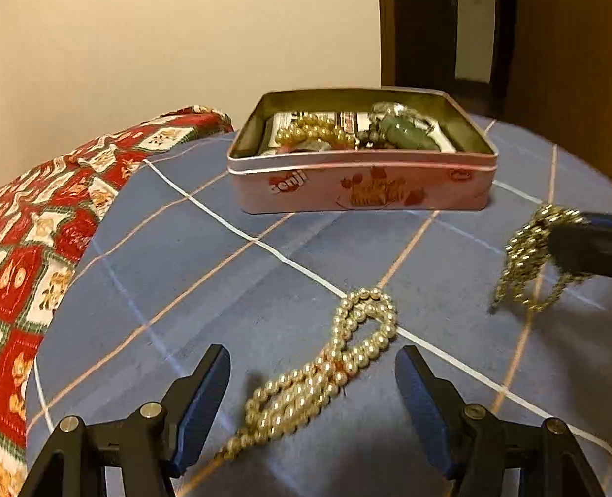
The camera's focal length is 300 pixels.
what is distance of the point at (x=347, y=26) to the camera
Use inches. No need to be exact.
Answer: roughly 40 inches
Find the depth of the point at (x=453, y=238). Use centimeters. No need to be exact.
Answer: roughly 19 centimeters
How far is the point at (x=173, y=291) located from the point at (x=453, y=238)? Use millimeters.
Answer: roughly 187 millimeters
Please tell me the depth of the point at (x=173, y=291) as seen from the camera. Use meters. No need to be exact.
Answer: roughly 0.18 meters
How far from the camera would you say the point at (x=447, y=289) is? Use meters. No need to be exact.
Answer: roughly 0.16 meters
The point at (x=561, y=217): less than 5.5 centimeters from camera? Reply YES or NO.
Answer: NO
